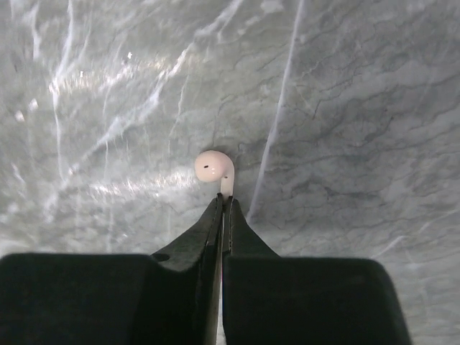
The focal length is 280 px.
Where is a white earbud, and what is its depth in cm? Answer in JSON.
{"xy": [214, 167], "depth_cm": 14.1}
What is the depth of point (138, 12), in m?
0.121
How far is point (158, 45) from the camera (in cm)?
12.5
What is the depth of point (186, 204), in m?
0.153
